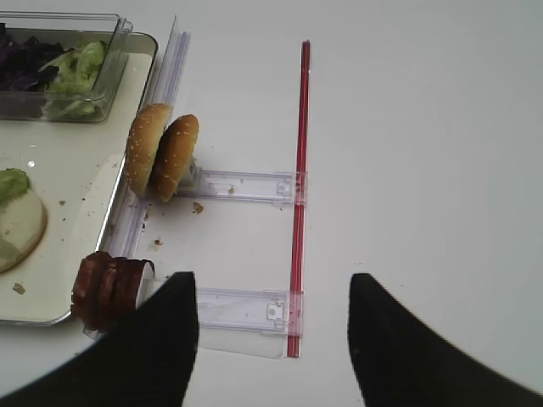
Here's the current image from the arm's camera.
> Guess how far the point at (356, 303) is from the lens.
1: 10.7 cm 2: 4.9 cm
1
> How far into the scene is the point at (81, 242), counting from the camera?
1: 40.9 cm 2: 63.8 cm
1
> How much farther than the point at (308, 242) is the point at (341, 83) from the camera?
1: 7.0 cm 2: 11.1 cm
2
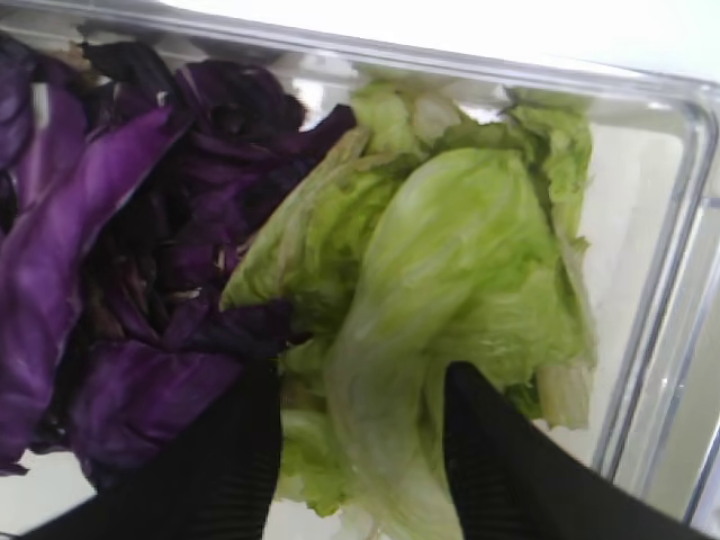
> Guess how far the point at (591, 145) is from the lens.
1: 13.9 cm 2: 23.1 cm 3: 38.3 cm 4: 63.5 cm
1
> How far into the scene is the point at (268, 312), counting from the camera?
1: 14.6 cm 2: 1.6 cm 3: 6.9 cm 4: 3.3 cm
1
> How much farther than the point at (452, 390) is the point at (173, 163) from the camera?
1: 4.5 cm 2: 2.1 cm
1
